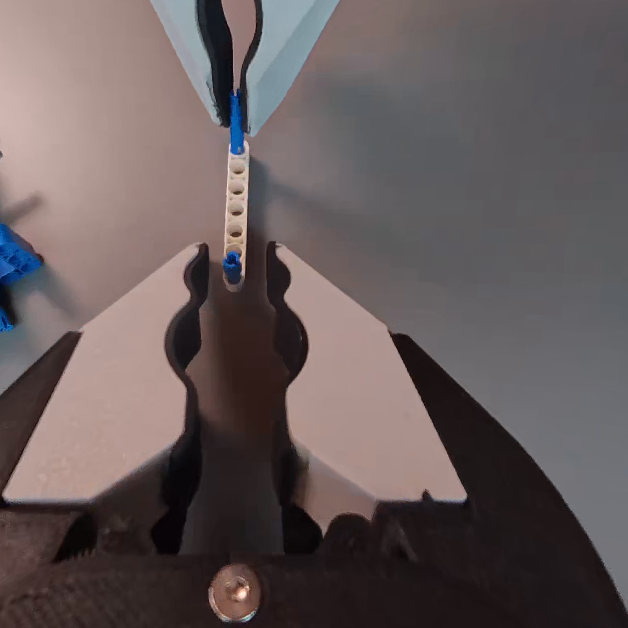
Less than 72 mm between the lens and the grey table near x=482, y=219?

no

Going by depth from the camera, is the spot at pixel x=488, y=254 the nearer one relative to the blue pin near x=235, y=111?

no

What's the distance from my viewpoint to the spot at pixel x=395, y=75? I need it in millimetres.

about 177 mm

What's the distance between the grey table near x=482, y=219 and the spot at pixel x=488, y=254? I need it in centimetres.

about 1.3 cm

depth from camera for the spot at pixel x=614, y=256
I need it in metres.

about 0.172 m

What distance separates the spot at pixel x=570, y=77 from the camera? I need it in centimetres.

about 18.6 cm

